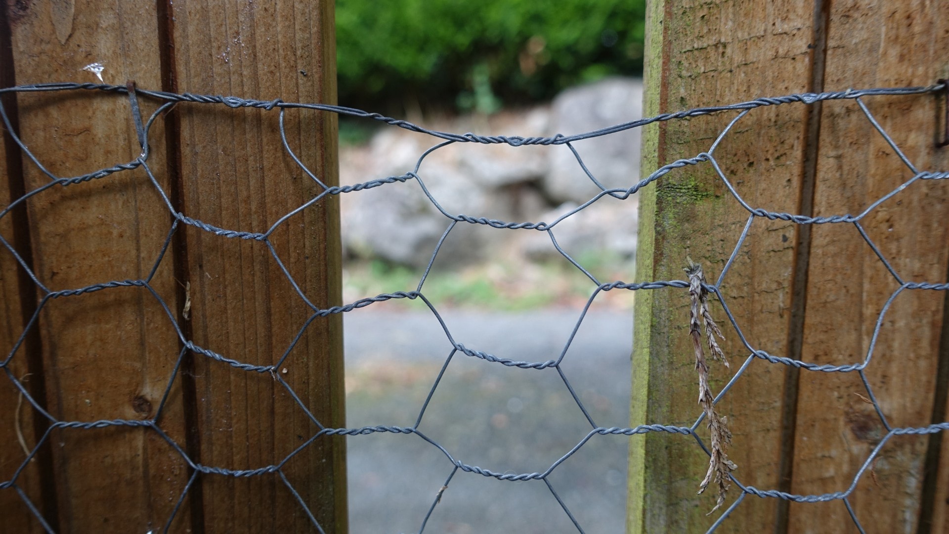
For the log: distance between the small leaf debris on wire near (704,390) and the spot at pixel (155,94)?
The spot at pixel (155,94) lies at a distance from the small leaf debris on wire near (704,390) of about 228 millimetres.
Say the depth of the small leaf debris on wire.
The depth of the small leaf debris on wire is 293 millimetres.
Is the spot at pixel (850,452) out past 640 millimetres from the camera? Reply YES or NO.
NO
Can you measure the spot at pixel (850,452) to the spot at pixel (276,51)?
The estimated distance from the spot at pixel (276,51) to the spot at pixel (850,452) is 262 millimetres.
